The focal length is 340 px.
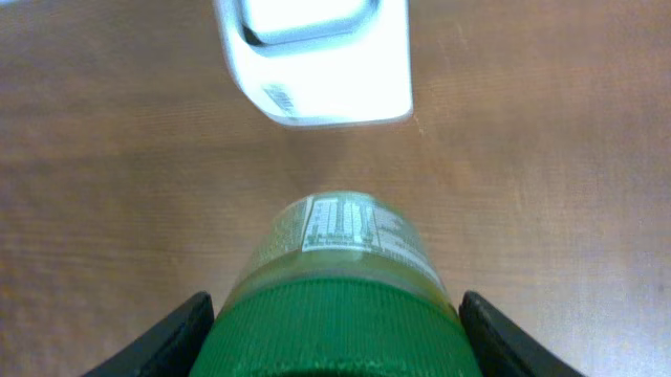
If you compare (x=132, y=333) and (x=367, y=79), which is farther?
(x=132, y=333)

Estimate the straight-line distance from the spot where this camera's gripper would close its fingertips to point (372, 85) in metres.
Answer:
0.125

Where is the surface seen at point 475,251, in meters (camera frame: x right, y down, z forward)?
(0.085, 0.038, 0.201)

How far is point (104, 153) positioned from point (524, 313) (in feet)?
1.069

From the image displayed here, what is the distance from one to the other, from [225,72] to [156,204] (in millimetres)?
115

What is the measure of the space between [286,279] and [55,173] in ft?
1.058

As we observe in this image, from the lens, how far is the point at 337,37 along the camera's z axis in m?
0.157

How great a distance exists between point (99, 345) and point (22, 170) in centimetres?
17.2

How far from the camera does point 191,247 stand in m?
0.255

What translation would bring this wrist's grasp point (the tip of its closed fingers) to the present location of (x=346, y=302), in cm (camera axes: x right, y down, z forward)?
(0.3, -1.3, -3.1)

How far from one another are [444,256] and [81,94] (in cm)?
31.5

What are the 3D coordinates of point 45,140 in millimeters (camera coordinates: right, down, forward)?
(-252, -41, 296)

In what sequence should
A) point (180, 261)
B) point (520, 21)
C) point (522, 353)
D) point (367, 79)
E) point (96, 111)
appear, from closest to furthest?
point (522, 353) < point (367, 79) < point (520, 21) < point (180, 261) < point (96, 111)

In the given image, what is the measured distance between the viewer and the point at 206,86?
25.1 cm

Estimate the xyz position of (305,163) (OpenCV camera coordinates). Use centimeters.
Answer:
(-1.8, -1.6, 23.0)

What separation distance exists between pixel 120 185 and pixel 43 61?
0.458 ft

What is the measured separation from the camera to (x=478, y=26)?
20.0 centimetres

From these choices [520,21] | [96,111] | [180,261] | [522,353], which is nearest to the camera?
[522,353]

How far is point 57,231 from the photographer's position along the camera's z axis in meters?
0.292

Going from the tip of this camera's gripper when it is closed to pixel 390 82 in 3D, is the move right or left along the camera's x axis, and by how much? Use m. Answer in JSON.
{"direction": "right", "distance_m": 0.031}

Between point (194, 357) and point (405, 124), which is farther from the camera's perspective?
point (405, 124)

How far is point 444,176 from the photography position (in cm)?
20.6

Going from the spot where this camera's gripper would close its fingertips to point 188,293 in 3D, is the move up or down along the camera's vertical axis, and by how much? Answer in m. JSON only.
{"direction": "down", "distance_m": 0.046}

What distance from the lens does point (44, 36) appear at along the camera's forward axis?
29.6cm

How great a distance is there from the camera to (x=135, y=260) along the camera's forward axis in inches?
10.58

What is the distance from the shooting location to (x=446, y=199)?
0.673 ft

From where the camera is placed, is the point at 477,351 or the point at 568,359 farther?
the point at 568,359
